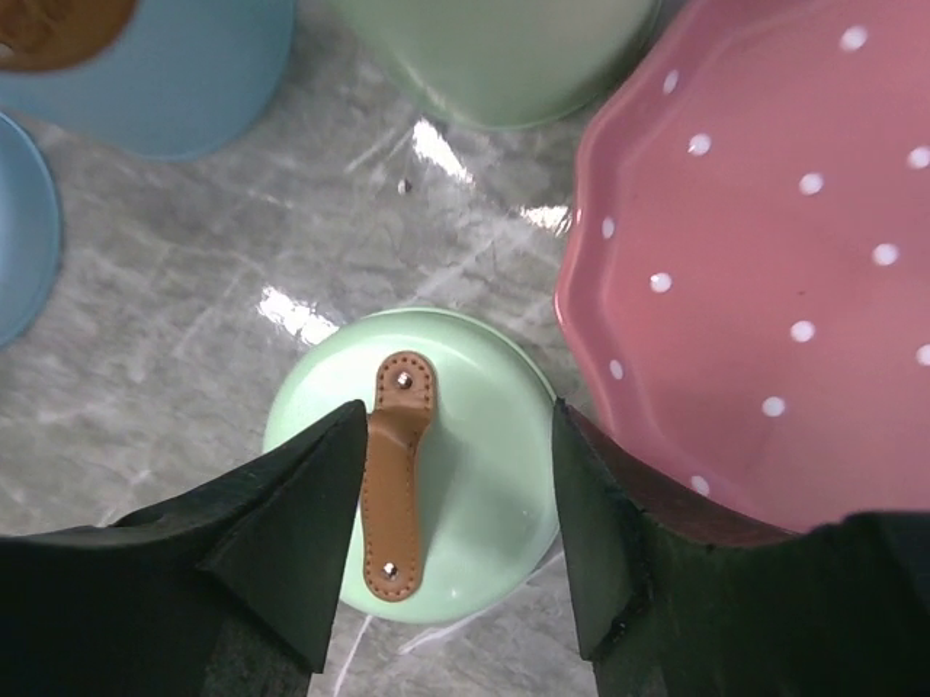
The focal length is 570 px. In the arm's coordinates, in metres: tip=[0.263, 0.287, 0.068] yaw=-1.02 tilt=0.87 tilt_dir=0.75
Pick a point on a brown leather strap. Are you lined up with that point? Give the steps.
Brown leather strap: pixel (404, 392)
Spot straight below the gripper: (483, 400)
Error right in the image ~ -0.025 m
Error up in the image ~ 0.002 m
Image right, in the arm's axes = (cos(yaw), sin(yaw)) = (cos(-1.02), sin(-1.02)) = (0.523, -0.852)
Image up, in the arm's axes = (-sin(yaw), cos(yaw)) = (0.852, 0.523)
Move = error right * image right + error up * image up = -0.025 * (0.523, -0.852) + 0.002 * (0.852, 0.523) = (-0.011, 0.022) m
New position = tip + move = (0.263, 0.287) + (-0.011, 0.022) = (0.252, 0.309) m
Length of the move = sqrt((-0.011)**2 + 0.022**2) = 0.025 m
Lined up (within 0.02 m)? 0.025 >= 0.02, so no
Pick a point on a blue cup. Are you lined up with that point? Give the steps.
Blue cup: pixel (185, 79)
Spot straight below the gripper: (483, 400)
Error right in the image ~ -0.092 m
Error up in the image ~ 0.101 m
Image right, in the arm's axes = (cos(yaw), sin(yaw)) = (cos(-1.02), sin(-1.02)) = (0.523, -0.852)
Image up, in the arm's axes = (-sin(yaw), cos(yaw)) = (0.852, 0.523)
Move = error right * image right + error up * image up = -0.092 * (0.523, -0.852) + 0.101 * (0.852, 0.523) = (0.038, 0.131) m
New position = tip + move = (0.263, 0.287) + (0.038, 0.131) = (0.301, 0.418) m
Length of the move = sqrt(0.038**2 + 0.131**2) = 0.136 m
Lined up (within 0.02 m)? 0.136 >= 0.02, so no
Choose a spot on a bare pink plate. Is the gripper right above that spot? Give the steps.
Bare pink plate: pixel (744, 289)
Spot straight below the gripper: (483, 400)
Error right in the image ~ 0.080 m
Error up in the image ~ 0.034 m
Image right, in the arm's axes = (cos(yaw), sin(yaw)) = (cos(-1.02), sin(-1.02)) = (0.523, -0.852)
Image up, in the arm's axes = (-sin(yaw), cos(yaw)) = (0.852, 0.523)
Move = error right * image right + error up * image up = 0.080 * (0.523, -0.852) + 0.034 * (0.852, 0.523) = (0.071, -0.050) m
New position = tip + move = (0.263, 0.287) + (0.071, -0.050) = (0.334, 0.237) m
Length of the move = sqrt(0.071**2 + (-0.050)**2) = 0.087 m
Lined up (within 0.02 m)? 0.087 >= 0.02, so no
